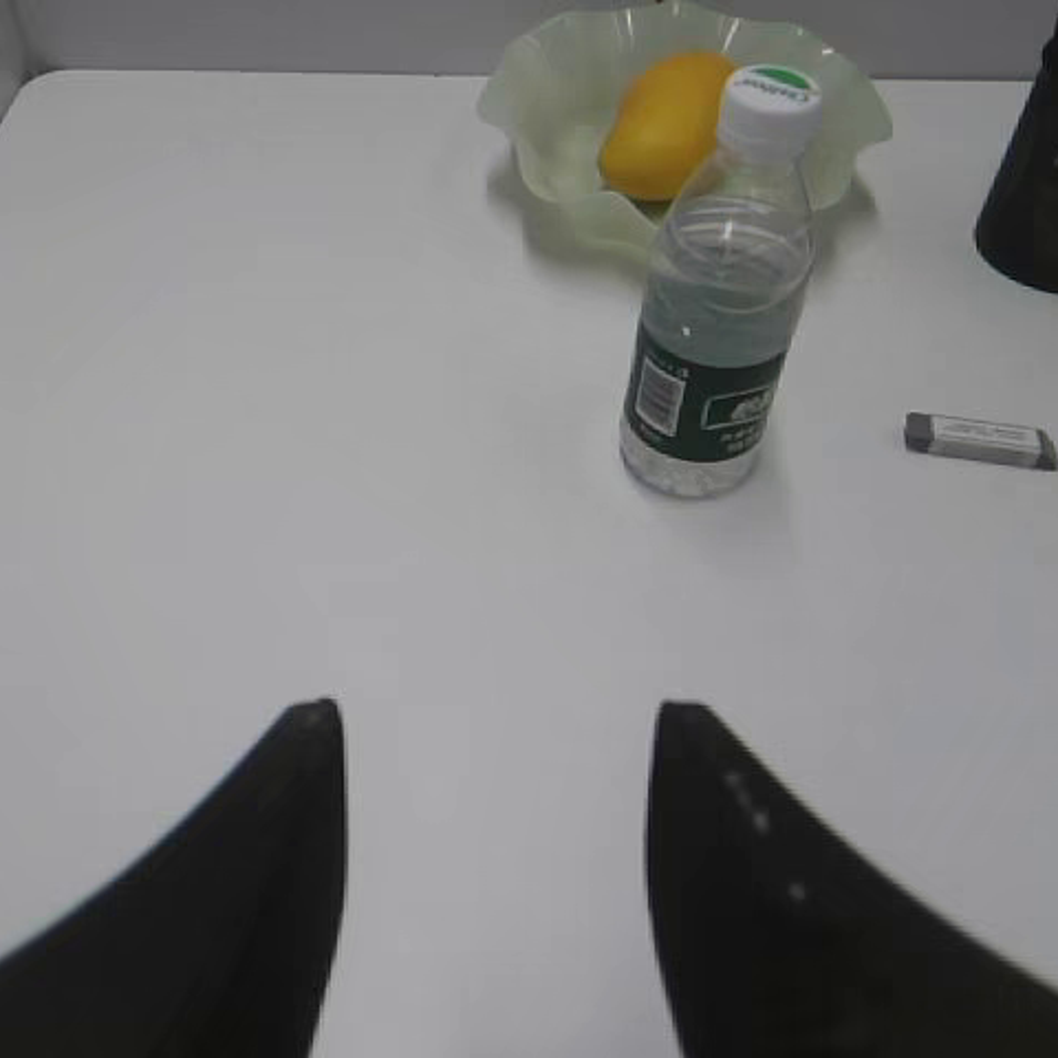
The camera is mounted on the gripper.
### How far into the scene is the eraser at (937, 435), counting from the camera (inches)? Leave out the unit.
18.4

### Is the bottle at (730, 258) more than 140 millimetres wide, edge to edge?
no

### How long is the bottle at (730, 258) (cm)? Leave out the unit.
17.1

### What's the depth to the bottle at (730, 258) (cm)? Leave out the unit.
37.4

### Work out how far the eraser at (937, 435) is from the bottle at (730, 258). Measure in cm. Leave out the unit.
15.6

